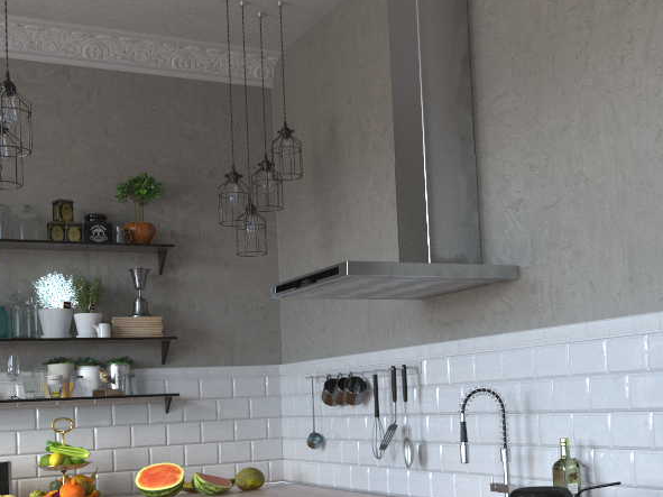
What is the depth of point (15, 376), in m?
4.821
